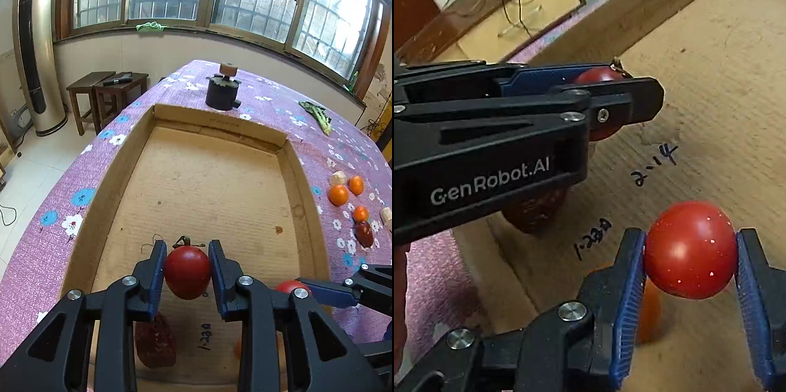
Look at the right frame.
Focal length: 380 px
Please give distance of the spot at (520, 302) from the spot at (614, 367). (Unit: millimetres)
roughly 105 millimetres
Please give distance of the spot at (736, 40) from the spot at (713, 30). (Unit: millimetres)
roughly 21 millimetres
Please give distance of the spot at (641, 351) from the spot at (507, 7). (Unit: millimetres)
roughly 1654 millimetres
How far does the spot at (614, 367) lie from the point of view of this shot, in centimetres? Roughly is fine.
Depth: 7 centimetres.
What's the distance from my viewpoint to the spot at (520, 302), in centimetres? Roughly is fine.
That's 17 centimetres.
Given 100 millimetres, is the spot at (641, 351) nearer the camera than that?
Nope
